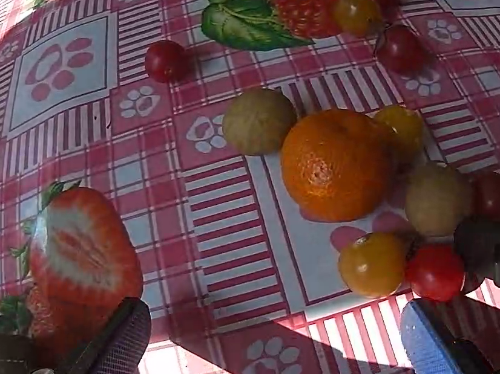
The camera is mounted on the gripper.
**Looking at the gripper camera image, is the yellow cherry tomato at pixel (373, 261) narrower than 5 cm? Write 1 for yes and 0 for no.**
1

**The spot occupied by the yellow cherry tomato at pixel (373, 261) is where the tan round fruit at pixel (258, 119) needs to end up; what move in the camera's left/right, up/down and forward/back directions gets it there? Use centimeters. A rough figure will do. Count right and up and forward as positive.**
4, -5, -2

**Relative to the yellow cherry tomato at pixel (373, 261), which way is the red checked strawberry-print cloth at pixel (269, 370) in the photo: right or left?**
left

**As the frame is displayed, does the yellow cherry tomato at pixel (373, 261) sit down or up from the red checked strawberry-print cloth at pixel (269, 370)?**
up

